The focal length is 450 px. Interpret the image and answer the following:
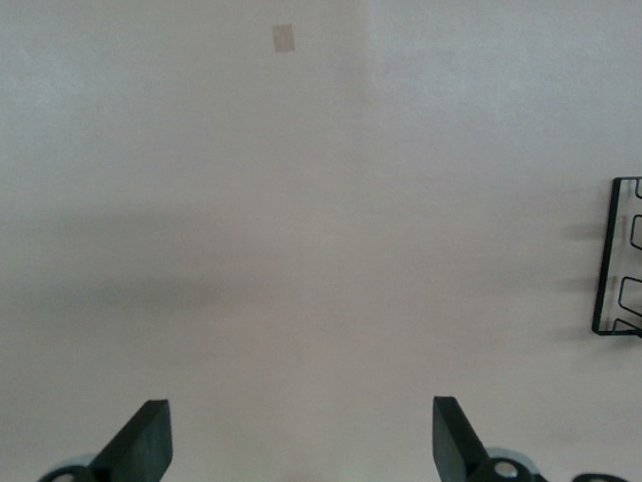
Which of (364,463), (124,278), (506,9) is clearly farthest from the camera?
(364,463)

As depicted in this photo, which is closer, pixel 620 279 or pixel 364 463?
pixel 620 279

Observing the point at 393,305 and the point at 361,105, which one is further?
the point at 393,305

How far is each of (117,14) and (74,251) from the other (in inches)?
11.54

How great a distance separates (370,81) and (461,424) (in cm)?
47.9

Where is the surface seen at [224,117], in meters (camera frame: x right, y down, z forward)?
(-0.117, -0.151, 0.542)

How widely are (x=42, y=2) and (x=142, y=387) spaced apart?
0.494 meters

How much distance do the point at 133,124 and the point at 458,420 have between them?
52.7 centimetres

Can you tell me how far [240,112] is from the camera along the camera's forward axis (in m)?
0.541

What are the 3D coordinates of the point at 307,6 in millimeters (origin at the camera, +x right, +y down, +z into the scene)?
(-16, -274, 514)

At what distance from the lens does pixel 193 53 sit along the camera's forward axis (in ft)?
1.713

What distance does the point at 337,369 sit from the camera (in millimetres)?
631

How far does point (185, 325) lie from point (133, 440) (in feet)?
1.648

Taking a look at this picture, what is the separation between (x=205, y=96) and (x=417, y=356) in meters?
0.448

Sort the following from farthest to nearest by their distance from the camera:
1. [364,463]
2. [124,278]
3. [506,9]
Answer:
[364,463] → [124,278] → [506,9]

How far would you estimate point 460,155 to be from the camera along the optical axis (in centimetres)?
56.4

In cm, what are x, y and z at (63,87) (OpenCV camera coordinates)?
(-30.4, -18.1, 52.6)

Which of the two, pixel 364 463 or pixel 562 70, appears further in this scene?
pixel 364 463

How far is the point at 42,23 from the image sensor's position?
50.9 cm

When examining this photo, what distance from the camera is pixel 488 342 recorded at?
24.82 inches

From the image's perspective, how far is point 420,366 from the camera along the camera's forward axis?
63.5 centimetres

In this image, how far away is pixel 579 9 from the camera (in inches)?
20.71

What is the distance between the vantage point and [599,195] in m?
0.584
